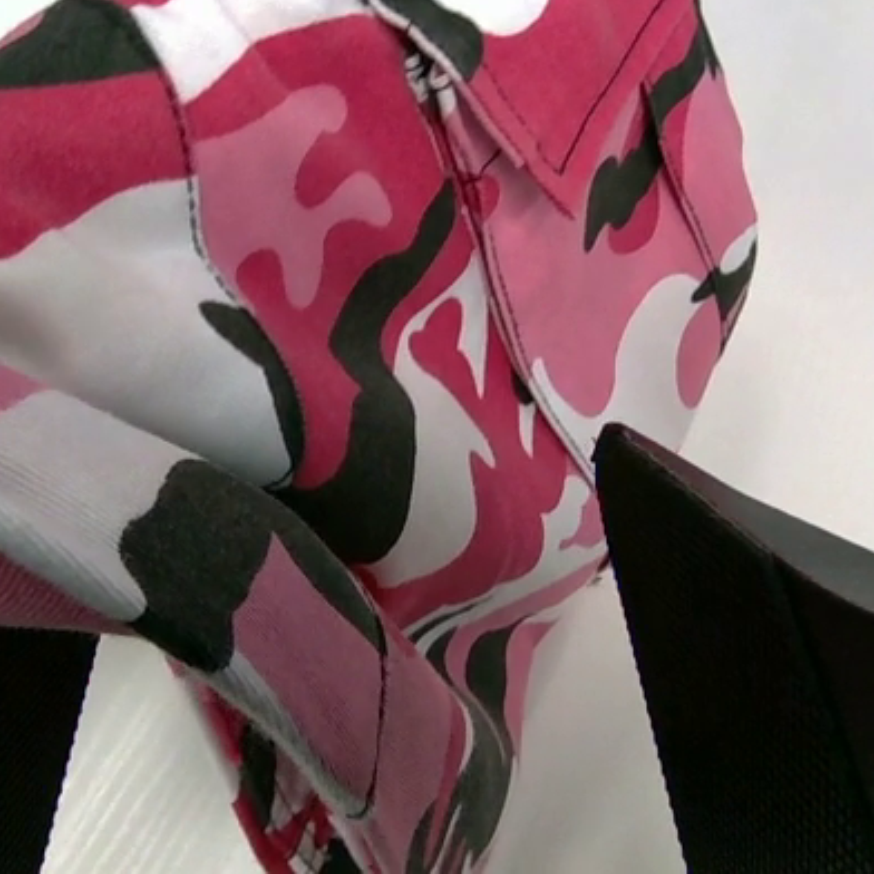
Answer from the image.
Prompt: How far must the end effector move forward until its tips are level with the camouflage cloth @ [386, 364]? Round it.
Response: Roughly 2 centimetres.

